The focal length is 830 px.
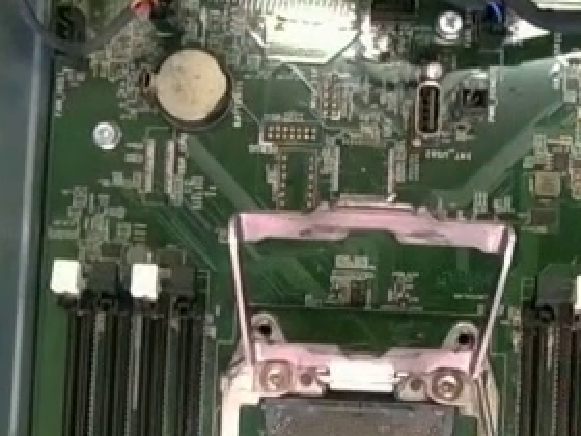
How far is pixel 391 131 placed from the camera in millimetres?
232

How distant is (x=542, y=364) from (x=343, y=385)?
0.055 meters

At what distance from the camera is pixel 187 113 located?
230 millimetres

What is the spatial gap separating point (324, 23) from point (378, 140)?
0.119 feet

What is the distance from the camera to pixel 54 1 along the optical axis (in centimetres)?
23.9

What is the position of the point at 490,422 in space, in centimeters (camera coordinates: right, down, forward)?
(5.5, 5.6, 21.9)

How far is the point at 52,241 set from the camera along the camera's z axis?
0.236 metres

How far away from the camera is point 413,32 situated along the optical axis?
0.234 metres

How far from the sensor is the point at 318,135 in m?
0.233

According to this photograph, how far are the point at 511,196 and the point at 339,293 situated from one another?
2.18 inches

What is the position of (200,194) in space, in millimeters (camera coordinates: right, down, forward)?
(-25, -7, 234)

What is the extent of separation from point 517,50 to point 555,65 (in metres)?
0.011

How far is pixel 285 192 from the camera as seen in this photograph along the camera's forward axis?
0.232 meters

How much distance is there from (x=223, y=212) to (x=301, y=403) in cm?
5.7

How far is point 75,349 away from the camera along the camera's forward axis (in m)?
0.228

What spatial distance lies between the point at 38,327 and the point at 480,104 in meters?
0.136

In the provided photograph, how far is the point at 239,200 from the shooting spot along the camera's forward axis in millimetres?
233

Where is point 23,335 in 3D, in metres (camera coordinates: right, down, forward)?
(-0.072, 0.032, 0.228)

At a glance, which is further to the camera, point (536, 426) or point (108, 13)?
point (108, 13)
